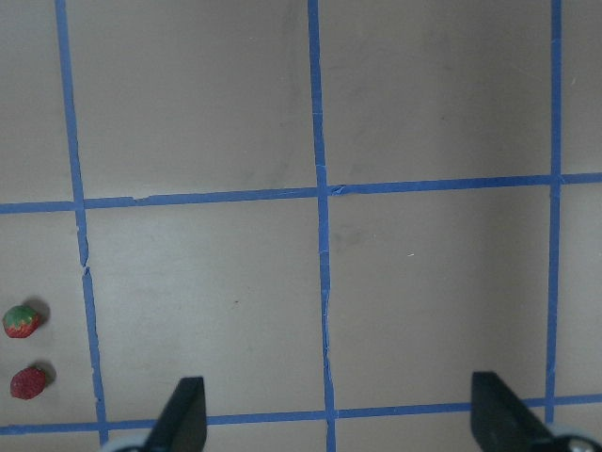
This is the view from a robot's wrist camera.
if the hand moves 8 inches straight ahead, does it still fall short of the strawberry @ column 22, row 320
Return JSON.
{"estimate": true}

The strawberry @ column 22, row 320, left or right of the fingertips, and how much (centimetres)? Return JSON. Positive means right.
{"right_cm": -29.3}

